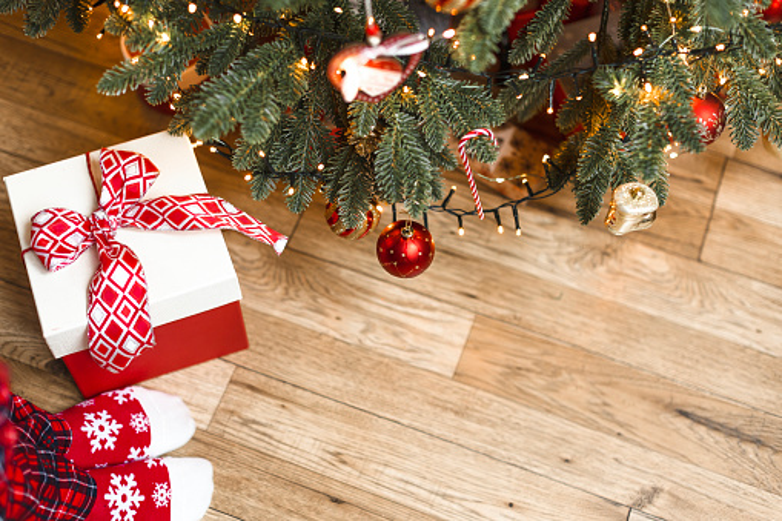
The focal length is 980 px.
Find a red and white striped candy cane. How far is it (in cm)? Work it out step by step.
Location: (469, 168)
Edges: (473, 131), (481, 219)
Size in pixels = √((481 - 473)² + (219 - 131)²) = 88 px
Actual size ≈ 9.5 cm
Distance from the camera = focal length × actual size / size in pixels = 980 × 9.5 / 88 = 105.8 cm
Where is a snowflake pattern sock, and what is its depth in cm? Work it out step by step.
Location: (126, 426)
Edges: (72, 435), (191, 417)
Size in pixels = √((191 - 72)² + (435 - 417)²) = 120 px
Actual size ≈ 14.4 cm
Distance from the camera = focal length × actual size / size in pixels = 980 × 14.4 / 120 = 117.6 cm
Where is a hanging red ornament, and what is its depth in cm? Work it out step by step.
Location: (375, 66)
Edges: (334, 85), (427, 43)
Size in pixels = √((427 - 334)² + (85 - 43)²) = 102 px
Actual size ≈ 9.5 cm
Distance from the camera = focal length × actual size / size in pixels = 980 × 9.5 / 102 = 91.3 cm
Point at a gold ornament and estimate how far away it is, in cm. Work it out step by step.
Location: (632, 209)
Edges: (609, 231), (650, 188)
Size in pixels = √((650 - 609)² + (231 - 188)²) = 59 px
Actual size ≈ 6.6 cm
Distance from the camera = focal length × actual size / size in pixels = 980 × 6.6 / 59 = 109.6 cm
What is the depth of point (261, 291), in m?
1.288
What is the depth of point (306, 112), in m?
1.076
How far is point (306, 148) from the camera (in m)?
1.086
